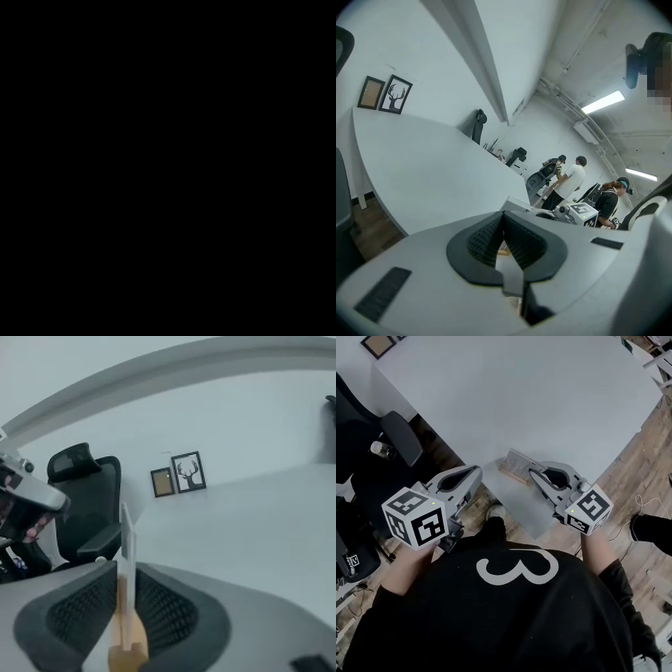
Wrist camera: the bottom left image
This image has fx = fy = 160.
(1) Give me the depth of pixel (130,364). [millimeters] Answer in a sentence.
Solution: Pixel (130,364) has a depth from the camera of 618 millimeters.
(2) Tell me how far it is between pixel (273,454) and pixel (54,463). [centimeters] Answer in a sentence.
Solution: Pixel (54,463) lies at a distance from pixel (273,454) of about 118.0 centimeters.
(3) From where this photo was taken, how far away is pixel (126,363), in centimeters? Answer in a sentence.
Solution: In camera coordinates, pixel (126,363) has a depth of 60.2 centimeters.
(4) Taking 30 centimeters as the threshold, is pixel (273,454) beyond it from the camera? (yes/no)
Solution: yes
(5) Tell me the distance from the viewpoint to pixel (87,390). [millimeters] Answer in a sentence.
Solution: The depth of pixel (87,390) is 711 millimeters.
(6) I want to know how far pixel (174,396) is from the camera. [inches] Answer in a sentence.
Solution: From the lens, pixel (174,396) is about 29.8 inches away.
